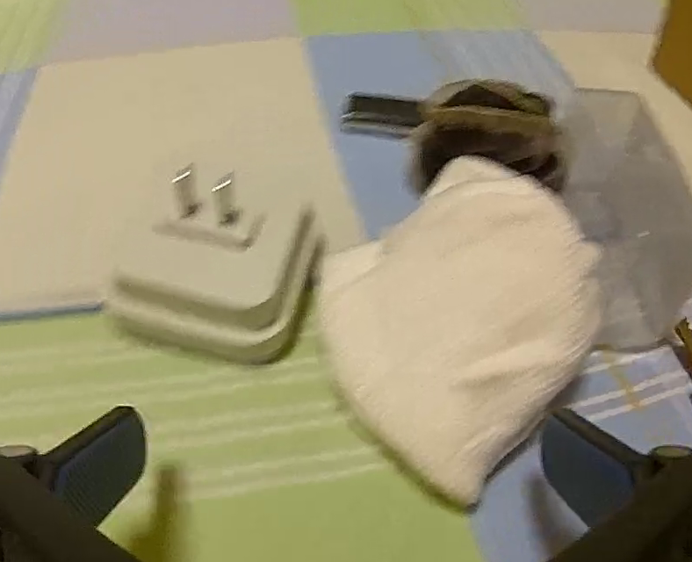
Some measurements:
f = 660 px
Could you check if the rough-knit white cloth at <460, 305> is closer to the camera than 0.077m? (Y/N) N
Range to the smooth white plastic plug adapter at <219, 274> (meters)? 0.191m
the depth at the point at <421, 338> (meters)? 0.177m
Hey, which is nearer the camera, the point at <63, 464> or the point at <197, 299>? The point at <63, 464>
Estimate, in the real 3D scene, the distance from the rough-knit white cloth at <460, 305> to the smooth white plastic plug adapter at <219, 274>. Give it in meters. 0.071m
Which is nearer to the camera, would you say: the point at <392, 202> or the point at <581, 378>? The point at <581, 378>
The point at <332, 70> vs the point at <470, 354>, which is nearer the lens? The point at <470, 354>
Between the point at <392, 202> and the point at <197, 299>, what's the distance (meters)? 0.099m
